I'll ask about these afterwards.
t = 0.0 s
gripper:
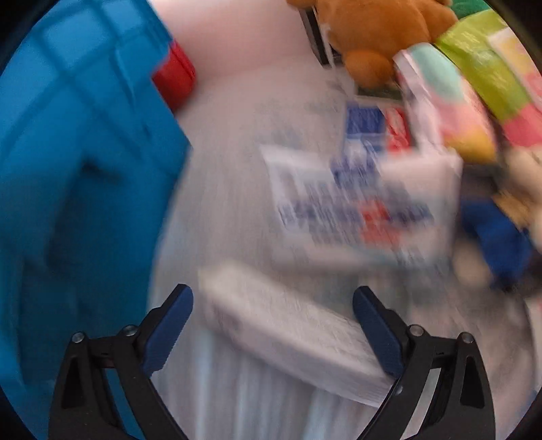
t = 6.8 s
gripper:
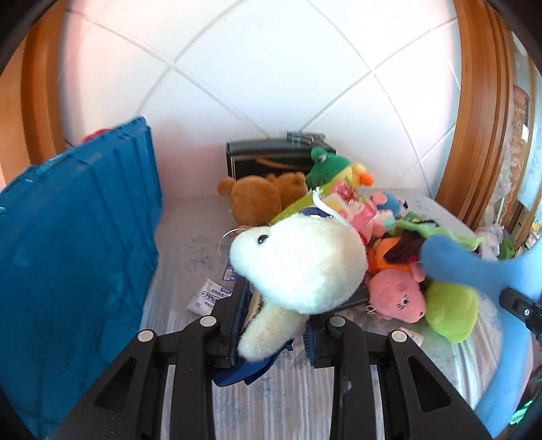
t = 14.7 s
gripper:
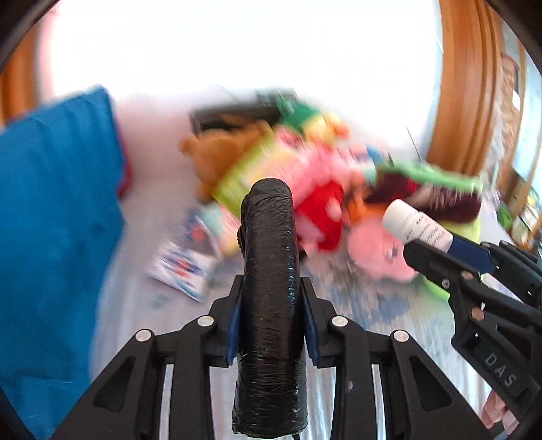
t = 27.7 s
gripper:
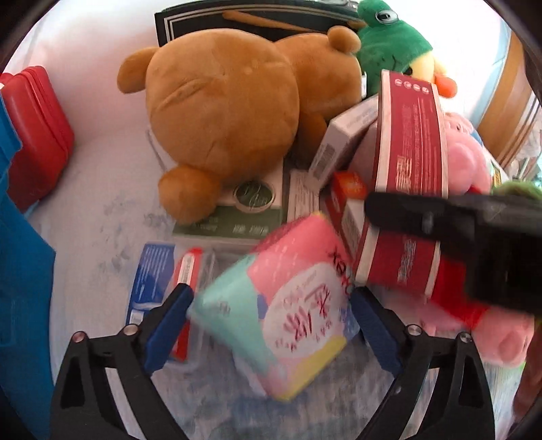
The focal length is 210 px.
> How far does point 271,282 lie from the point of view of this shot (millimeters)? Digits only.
96
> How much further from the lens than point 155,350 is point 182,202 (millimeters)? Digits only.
53
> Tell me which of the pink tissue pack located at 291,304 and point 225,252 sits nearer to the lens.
pink tissue pack located at 291,304
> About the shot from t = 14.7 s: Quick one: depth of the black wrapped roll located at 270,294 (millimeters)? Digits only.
94
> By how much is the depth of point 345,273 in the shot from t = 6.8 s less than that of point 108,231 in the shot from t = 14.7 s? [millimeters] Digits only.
222
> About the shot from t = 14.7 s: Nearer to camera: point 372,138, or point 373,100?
point 373,100
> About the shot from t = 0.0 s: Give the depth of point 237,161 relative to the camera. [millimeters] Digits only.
263
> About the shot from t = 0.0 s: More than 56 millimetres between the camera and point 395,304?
yep
